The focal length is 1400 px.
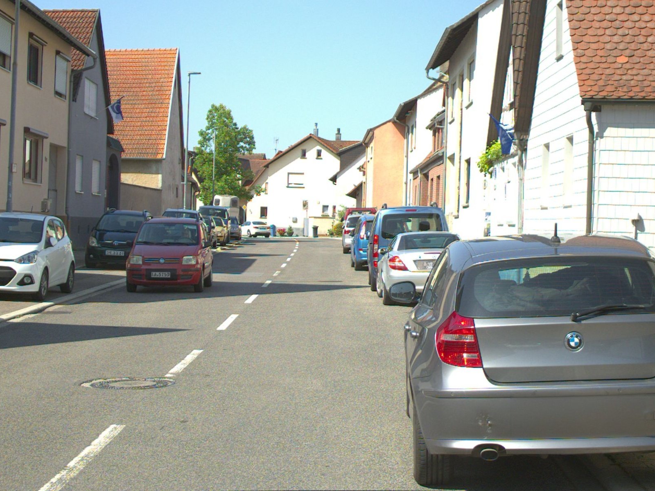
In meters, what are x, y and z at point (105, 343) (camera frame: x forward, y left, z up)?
(17.12, 2.71, -1.19)

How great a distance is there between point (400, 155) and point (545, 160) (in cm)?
5128

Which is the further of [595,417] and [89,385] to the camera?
[89,385]

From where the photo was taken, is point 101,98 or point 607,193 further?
point 101,98

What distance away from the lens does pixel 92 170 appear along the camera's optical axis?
50.7 metres

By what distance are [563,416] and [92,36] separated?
45.6 m

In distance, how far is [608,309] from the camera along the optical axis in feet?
25.1

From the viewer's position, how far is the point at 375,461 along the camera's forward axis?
895 centimetres

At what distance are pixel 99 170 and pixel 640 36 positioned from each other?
33092mm

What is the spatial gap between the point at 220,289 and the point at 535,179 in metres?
6.97

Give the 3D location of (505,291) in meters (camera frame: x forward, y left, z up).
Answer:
(8.09, -1.02, -0.26)

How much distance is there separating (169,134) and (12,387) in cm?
6608

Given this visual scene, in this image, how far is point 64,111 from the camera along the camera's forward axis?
44796 millimetres

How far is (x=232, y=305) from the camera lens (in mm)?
24245

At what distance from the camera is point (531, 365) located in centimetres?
740

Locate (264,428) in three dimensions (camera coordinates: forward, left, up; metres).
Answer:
(10.35, 0.47, -1.34)

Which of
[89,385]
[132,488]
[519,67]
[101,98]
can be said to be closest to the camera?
[132,488]

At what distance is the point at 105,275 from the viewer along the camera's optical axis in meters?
33.1

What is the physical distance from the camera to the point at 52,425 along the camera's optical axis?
10548 mm

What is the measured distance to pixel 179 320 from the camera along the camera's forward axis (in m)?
20.6

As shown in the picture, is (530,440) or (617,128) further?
(617,128)

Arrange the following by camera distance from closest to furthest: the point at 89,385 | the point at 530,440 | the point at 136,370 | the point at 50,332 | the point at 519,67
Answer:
the point at 530,440, the point at 89,385, the point at 136,370, the point at 50,332, the point at 519,67

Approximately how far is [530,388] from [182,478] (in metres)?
2.30
